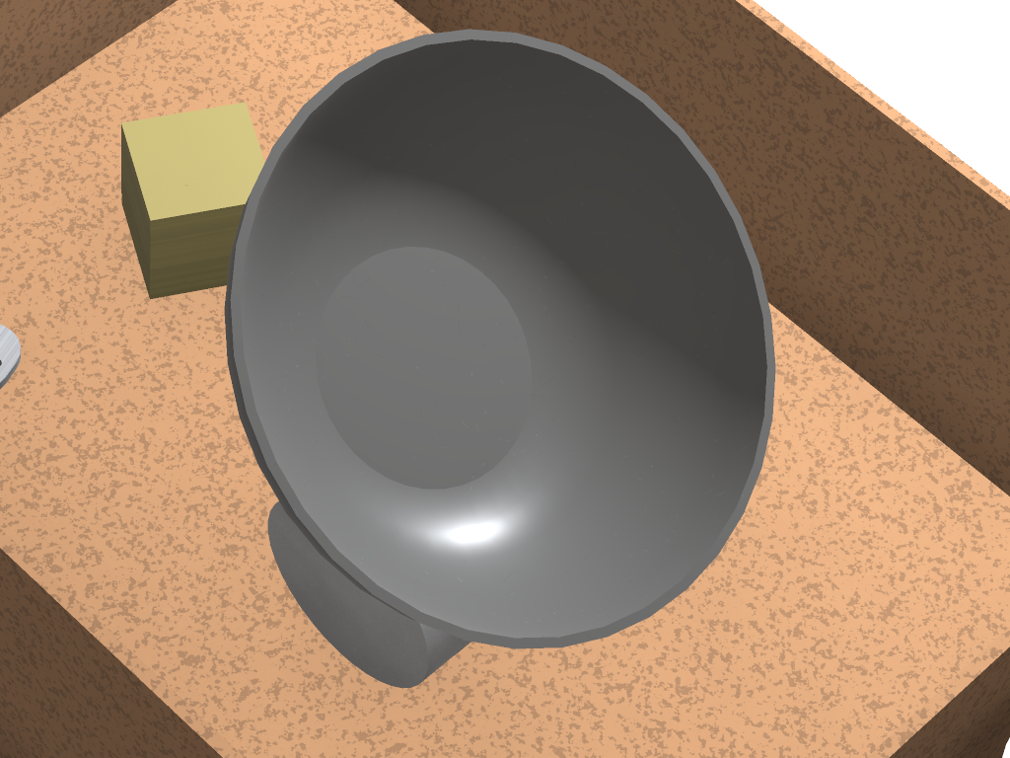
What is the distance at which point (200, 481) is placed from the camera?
1082 millimetres

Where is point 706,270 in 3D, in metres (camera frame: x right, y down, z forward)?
(0.059, -0.032, 1.013)

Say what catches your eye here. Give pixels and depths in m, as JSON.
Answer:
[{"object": "block", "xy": [187, 193], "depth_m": 1.097}]

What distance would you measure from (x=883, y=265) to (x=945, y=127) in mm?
130

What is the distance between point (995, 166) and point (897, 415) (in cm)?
11.7

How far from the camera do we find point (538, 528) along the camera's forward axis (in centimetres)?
100.3

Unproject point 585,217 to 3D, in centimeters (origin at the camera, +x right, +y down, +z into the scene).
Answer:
(2.4, -4.8, 102.0)

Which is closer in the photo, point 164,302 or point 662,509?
point 662,509

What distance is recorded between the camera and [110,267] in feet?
3.701

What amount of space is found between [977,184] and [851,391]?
0.119m

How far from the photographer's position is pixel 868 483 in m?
1.104

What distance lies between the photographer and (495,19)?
1167mm

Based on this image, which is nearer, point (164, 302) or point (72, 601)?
point (72, 601)

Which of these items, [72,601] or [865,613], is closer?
[72,601]

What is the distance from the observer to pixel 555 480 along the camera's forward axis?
1.013m

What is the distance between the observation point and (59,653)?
936mm

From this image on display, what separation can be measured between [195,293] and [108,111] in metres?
0.082

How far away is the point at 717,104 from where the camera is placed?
1.101m
